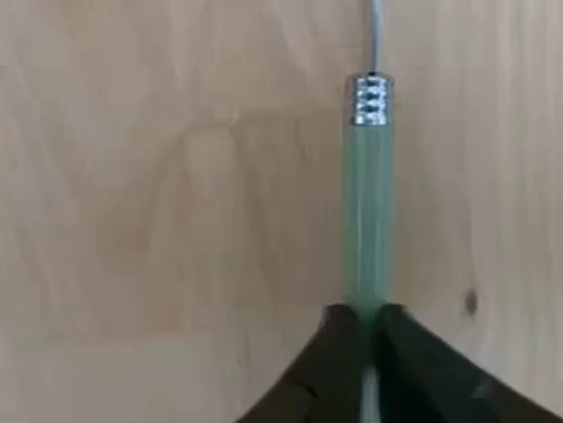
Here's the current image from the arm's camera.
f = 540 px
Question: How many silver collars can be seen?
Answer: There is one silver collar.

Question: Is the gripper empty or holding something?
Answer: The gripper is holding something between its fingers.

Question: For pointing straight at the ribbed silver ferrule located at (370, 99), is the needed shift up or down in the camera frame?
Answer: Up.

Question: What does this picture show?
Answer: A dark gripper holds a translucent green handle with a ribbed silver collar and a thin metal shaft, over a light wooden surface.

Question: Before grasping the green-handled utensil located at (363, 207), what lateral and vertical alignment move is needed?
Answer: Left by 0.0 cm and up by 2.0 cm.

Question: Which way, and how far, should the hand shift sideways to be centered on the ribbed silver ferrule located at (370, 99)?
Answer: Right by 0.1 cm.

